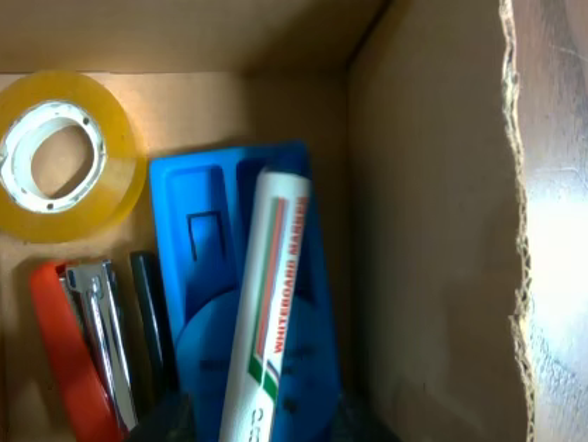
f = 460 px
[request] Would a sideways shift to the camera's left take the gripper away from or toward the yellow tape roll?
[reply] toward
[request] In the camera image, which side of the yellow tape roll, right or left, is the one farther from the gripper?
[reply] left
